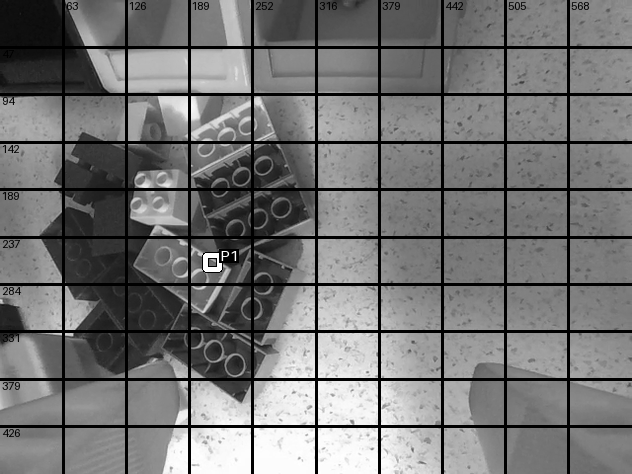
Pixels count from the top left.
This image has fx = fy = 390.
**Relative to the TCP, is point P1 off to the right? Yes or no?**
No.

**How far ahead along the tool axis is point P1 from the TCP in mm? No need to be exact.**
143

